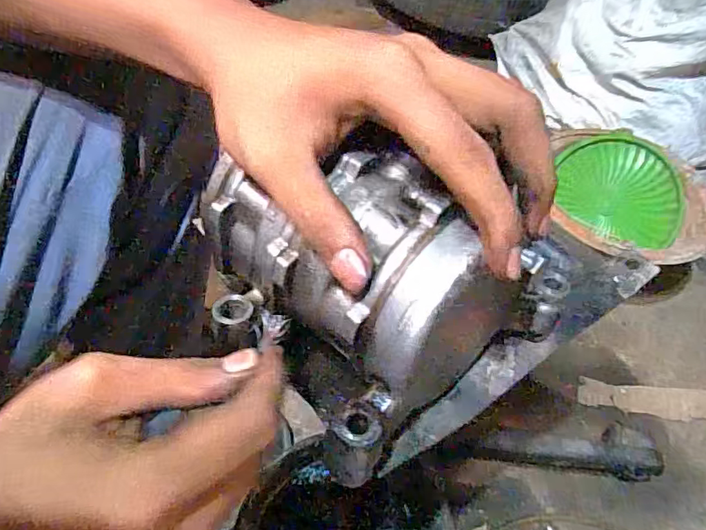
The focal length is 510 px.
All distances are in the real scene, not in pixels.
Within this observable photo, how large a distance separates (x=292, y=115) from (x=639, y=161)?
0.724 m

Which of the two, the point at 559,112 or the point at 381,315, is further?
the point at 559,112

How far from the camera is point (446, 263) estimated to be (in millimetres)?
184

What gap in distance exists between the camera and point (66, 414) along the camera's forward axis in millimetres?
177

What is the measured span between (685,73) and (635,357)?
0.438 metres

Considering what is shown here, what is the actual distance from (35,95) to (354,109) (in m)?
0.215

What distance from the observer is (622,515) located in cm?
61.8

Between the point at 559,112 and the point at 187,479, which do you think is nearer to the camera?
the point at 187,479

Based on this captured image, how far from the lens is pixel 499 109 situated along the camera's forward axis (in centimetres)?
19.1

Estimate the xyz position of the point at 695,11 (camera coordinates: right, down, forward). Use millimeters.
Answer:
(508, -376, 772)

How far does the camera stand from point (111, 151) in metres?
0.320

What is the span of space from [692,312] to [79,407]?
2.891 feet

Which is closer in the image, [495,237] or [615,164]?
[495,237]

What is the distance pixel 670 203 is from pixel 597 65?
9.84 inches

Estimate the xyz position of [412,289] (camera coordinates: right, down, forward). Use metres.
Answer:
(0.022, 0.009, 0.184)

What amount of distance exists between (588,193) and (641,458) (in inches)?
15.12

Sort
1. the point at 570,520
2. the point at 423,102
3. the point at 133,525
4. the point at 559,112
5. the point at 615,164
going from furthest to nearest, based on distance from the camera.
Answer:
the point at 559,112, the point at 615,164, the point at 570,520, the point at 423,102, the point at 133,525

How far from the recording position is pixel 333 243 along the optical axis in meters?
0.190

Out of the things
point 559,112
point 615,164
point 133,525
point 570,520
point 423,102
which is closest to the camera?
point 133,525

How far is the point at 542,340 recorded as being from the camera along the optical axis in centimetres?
27.8

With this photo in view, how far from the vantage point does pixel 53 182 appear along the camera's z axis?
1.041ft

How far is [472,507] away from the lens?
616 mm

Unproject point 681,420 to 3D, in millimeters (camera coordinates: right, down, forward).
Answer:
(446, 211, 691)
